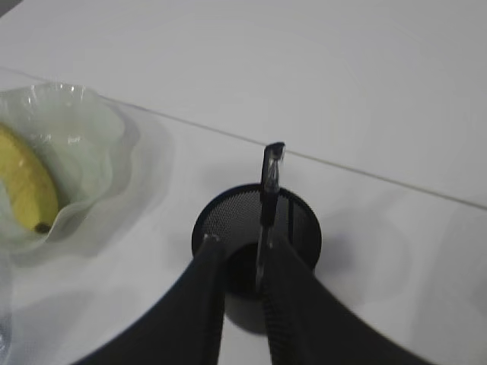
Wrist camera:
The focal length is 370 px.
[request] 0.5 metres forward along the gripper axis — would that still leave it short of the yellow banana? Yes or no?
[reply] no
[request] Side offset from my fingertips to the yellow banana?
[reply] left 0.207 metres
